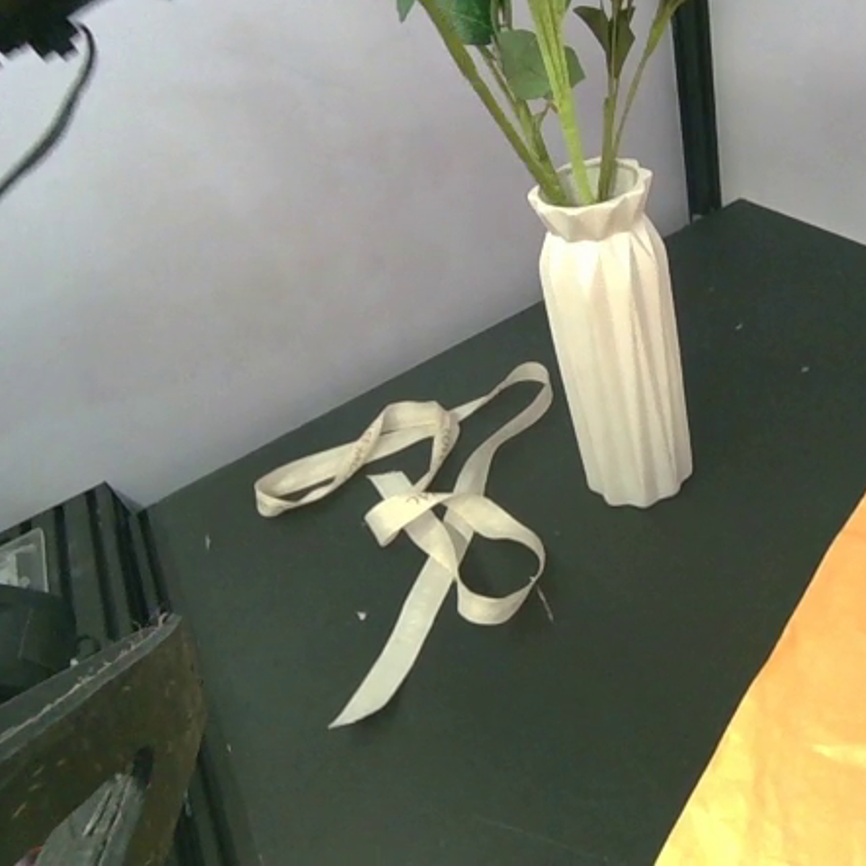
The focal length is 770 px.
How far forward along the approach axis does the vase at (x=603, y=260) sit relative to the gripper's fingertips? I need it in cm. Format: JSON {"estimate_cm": 36}
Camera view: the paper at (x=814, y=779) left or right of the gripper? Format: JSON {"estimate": "right"}
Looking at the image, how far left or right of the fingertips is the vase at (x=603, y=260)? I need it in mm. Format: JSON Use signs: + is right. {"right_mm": 29}
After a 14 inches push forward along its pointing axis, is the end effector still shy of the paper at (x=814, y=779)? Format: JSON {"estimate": false}
